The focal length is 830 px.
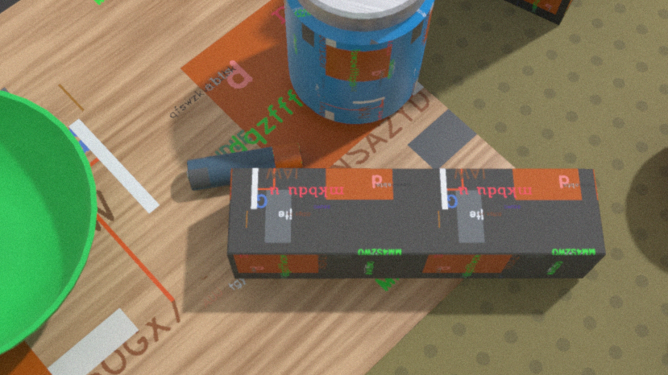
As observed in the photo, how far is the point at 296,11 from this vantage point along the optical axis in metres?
0.427

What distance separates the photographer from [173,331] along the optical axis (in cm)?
45.4

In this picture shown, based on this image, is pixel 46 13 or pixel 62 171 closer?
pixel 62 171

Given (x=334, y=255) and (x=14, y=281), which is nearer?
(x=334, y=255)

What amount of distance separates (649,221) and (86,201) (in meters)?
0.321

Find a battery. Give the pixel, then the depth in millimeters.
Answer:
[221, 164], 474 millimeters

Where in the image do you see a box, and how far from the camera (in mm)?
[413,223], 435 mm

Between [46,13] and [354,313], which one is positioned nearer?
[354,313]

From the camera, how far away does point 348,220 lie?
0.435 m

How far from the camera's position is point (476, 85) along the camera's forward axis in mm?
521

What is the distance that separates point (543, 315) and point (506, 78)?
153 millimetres

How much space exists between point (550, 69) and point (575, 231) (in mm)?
135

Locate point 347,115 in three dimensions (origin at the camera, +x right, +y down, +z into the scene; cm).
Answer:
(0.8, -4.2, 49.0)

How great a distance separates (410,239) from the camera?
1.415 ft

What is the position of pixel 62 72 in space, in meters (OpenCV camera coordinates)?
(-0.168, -0.071, 0.518)

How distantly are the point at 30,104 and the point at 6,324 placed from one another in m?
0.120

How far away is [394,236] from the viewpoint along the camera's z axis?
0.432 metres

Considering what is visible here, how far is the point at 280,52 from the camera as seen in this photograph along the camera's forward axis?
52.6cm

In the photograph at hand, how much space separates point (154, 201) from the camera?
48.4cm
